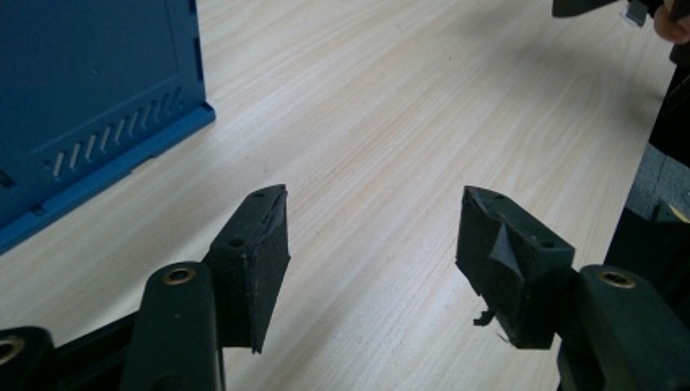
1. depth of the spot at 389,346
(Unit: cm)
15.6
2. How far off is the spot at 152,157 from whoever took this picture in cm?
16.6
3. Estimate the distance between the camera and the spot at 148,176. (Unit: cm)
16.2
